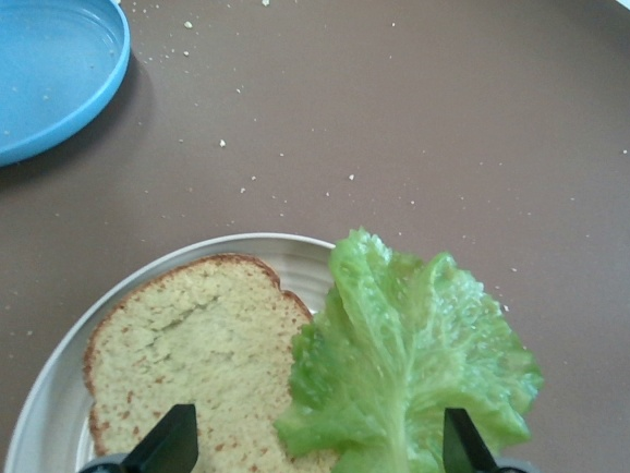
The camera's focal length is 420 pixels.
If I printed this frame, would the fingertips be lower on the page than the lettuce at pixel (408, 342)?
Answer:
yes
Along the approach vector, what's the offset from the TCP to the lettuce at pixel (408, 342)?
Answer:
2.0cm
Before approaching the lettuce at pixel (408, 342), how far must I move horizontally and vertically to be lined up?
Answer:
right: 3.5cm, up: 2.3cm
